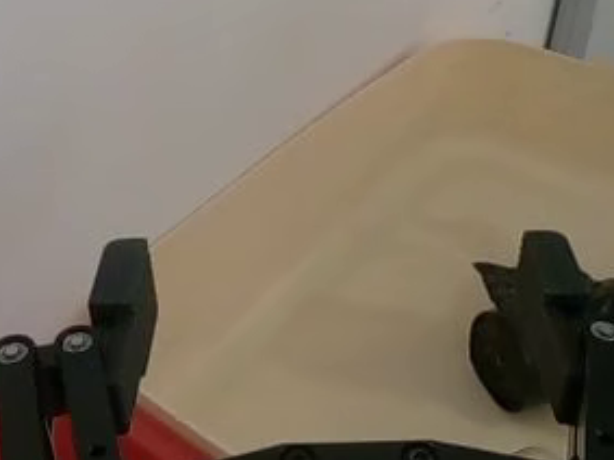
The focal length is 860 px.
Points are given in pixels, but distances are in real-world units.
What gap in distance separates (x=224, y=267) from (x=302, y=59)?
0.357 ft

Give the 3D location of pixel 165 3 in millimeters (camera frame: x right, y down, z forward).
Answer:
(-51, -82, 305)

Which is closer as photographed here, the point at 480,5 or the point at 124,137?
the point at 124,137

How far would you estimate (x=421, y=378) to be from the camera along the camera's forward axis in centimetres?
43.7

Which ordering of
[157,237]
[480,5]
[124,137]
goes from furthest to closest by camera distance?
[480,5] > [157,237] > [124,137]

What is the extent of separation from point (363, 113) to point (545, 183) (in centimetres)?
14.9

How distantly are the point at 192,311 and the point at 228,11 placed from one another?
138 mm

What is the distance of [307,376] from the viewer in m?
0.431

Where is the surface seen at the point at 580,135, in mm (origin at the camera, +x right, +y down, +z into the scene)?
(179, -62, 556)

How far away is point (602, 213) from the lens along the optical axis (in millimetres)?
541

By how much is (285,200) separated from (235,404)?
106mm

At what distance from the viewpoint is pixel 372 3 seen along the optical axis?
1.497ft

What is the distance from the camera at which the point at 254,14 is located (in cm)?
36.3

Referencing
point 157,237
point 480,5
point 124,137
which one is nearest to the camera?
point 124,137

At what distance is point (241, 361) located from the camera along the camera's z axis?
432 millimetres

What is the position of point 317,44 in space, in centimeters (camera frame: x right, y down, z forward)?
(0.5, -9.3, 42.5)

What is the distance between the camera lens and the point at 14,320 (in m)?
0.302

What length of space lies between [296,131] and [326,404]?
139 millimetres

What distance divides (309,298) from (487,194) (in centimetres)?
15.7

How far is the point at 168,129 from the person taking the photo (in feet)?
1.116

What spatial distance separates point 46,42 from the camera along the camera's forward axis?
26.1 centimetres
